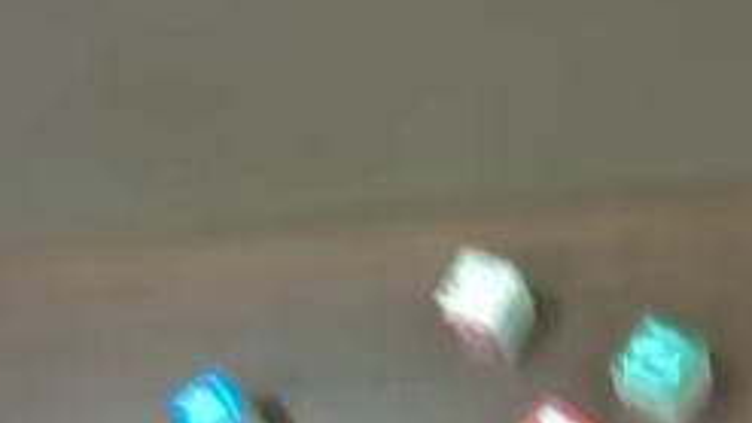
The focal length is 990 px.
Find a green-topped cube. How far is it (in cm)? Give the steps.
Position in the image: (662, 375)
Opposite edges: (638, 413), (692, 332)
Span in pixels = sqrt((692 - 638)^2 + (413 - 332)^2) = 97 px
Real span ≈ 4.1 cm
Depth = focal length * real span / span in pixels = 990 * 4.1 / 97 = 41.8 cm
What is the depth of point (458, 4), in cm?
40.3
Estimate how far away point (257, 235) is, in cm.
55.8
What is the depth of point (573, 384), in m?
0.45
